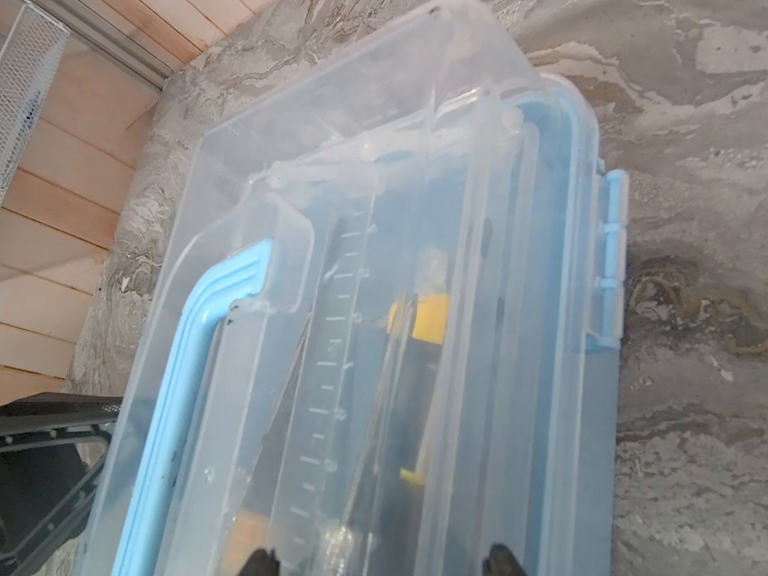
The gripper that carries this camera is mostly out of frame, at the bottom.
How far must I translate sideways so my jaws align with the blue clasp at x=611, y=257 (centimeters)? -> Around 7.0 centimetres to the right.
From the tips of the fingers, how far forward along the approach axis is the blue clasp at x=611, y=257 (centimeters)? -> Roughly 6.4 centimetres ahead of the tips.
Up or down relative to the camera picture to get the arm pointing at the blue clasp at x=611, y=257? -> Up, in the camera frame.
